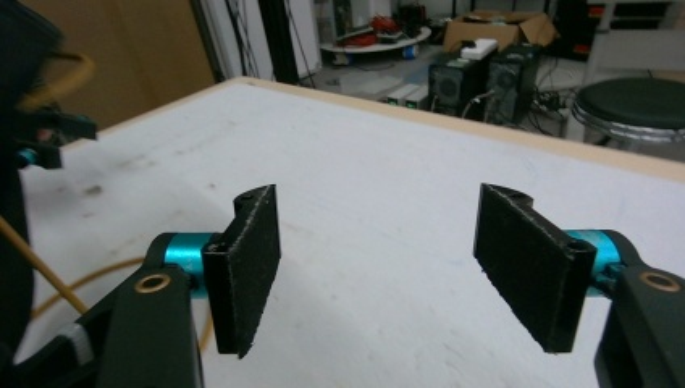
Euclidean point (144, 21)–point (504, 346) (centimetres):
208
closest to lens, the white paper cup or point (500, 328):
white paper cup not visible
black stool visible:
yes
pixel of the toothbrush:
toothbrush not found
